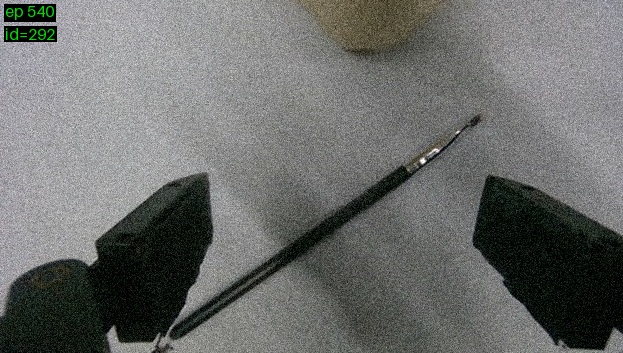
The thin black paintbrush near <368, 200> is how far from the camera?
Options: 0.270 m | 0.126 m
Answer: 0.126 m
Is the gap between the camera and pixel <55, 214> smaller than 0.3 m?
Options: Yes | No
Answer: Yes
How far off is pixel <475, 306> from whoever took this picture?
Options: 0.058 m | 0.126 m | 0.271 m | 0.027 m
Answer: 0.126 m
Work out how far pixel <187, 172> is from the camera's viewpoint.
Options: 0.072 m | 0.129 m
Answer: 0.129 m
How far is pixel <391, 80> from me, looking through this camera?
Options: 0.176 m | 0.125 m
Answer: 0.125 m
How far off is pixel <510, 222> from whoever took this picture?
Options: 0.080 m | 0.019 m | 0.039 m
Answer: 0.080 m
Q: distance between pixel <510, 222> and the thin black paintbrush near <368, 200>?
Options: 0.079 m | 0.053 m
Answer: 0.053 m
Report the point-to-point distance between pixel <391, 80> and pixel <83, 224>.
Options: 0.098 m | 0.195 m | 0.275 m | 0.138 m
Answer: 0.138 m
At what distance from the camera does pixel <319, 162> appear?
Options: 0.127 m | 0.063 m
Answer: 0.127 m
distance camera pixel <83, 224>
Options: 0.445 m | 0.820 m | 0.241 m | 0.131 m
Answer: 0.131 m
